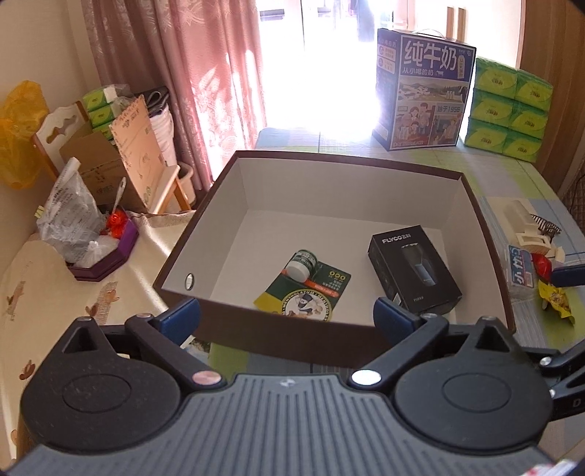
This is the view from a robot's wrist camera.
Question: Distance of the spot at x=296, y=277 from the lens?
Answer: 356 mm.

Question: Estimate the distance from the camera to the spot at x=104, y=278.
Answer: 731 mm.

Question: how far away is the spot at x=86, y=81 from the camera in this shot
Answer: 1209 mm.

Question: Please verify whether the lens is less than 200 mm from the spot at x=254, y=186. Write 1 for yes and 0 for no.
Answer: 0

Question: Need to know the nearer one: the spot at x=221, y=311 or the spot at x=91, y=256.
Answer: The spot at x=221, y=311.

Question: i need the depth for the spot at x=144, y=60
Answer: 1172 mm.

